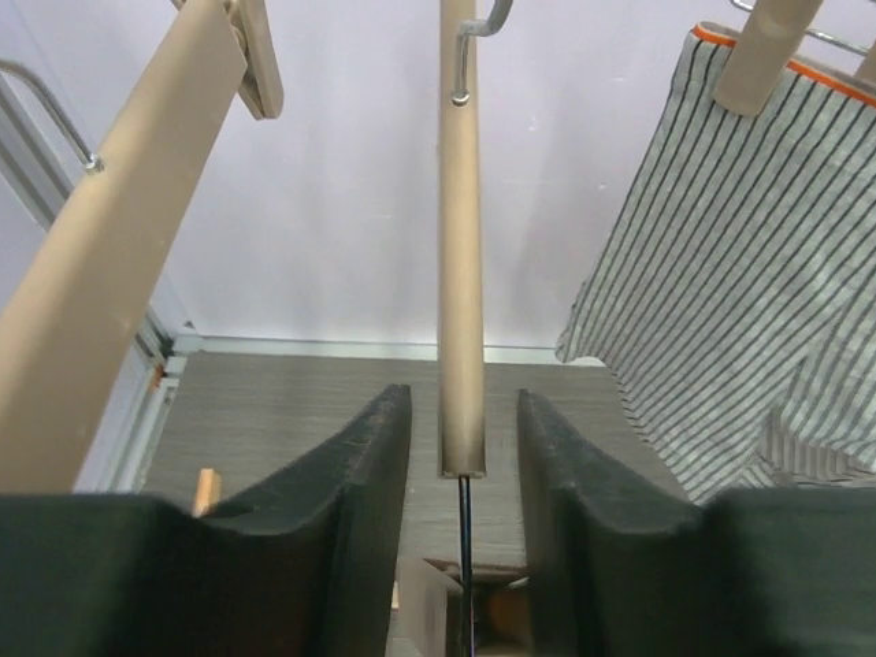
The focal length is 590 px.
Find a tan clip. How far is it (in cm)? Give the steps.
Position in the image: (765, 47)
Opposite edges: (740, 37), (788, 62)
Span in the image = sqrt((788 - 740)**2 + (62 - 37)**2) = 54 px
Actual span ~ 1.9 cm
Distance from the camera = focal length * actual span / span in the image = 590 * 1.9 / 54 = 20.8 cm
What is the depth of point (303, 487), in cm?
8.7
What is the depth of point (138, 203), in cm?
15.6
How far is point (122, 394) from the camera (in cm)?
65.6
